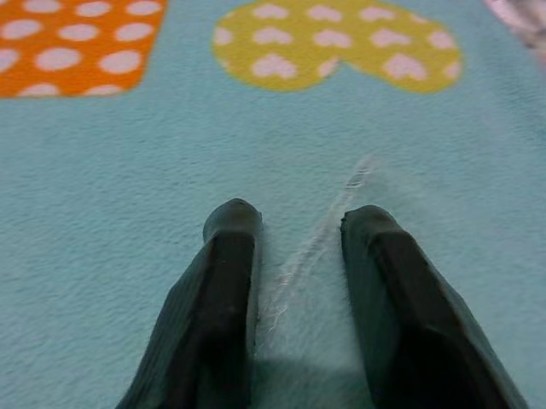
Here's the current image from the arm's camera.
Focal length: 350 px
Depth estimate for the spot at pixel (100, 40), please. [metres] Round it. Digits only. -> 0.16
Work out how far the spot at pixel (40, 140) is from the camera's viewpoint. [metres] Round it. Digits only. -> 0.12
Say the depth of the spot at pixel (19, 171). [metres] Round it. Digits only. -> 0.11
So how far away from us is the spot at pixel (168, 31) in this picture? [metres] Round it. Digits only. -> 0.16
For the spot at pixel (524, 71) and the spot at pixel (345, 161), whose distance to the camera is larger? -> spot at pixel (524, 71)
